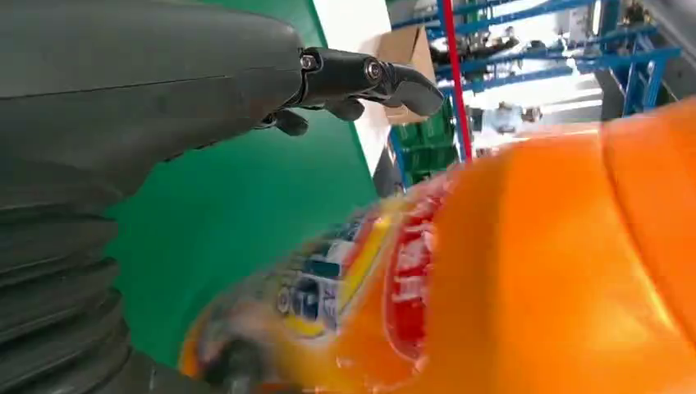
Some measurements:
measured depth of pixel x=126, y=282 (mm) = 319
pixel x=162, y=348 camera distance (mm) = 349
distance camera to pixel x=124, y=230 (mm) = 320
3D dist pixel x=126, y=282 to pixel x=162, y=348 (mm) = 80
